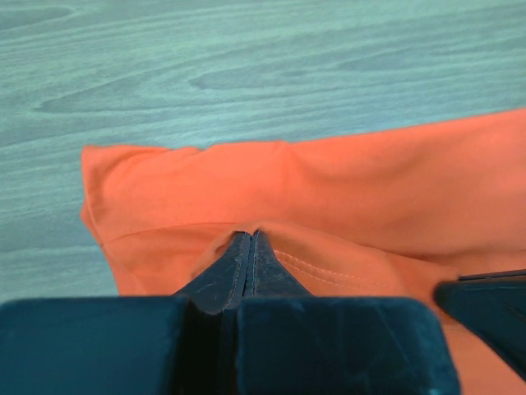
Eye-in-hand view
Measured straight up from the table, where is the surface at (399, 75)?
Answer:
~0.0 centimetres
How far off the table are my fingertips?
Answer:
~9.5 centimetres
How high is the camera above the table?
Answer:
~24.5 centimetres
